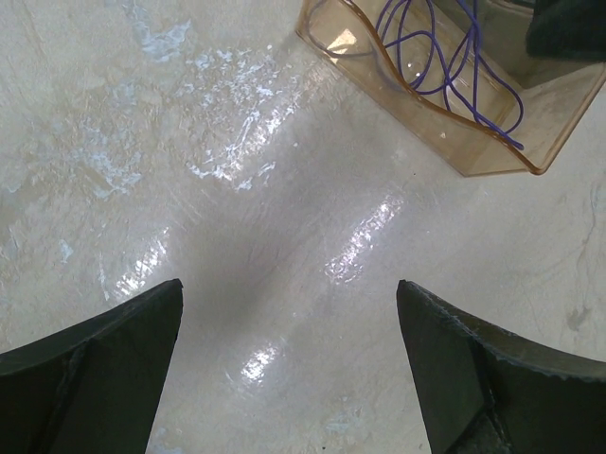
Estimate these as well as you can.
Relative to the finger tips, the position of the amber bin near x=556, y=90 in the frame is higher.
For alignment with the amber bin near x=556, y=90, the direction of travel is right.
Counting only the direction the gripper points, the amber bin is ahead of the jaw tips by 13.7 centimeters.
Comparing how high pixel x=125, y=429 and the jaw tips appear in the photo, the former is lower.
